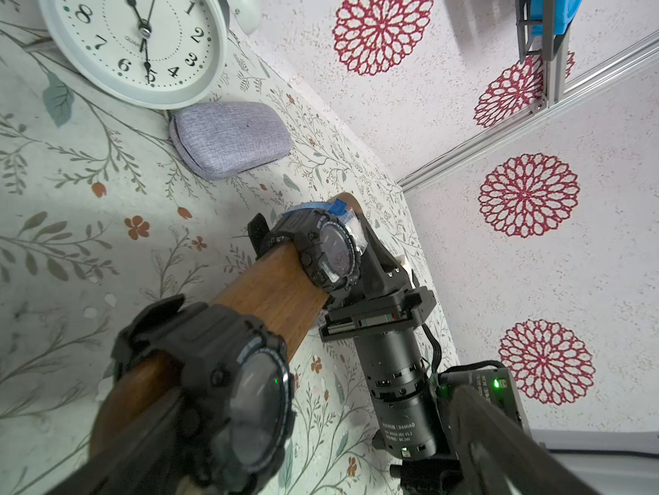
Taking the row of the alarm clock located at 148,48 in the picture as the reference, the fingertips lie below it.
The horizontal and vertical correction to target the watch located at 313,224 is 1.0 centimeters to the left and 1.8 centimeters up.
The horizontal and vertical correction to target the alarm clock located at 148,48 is 11.9 centimeters to the left and 11.4 centimeters up.
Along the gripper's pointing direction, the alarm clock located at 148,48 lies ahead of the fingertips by 15.7 centimeters.
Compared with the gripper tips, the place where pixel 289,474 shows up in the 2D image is lower.
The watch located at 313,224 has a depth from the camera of 17.9 centimeters.
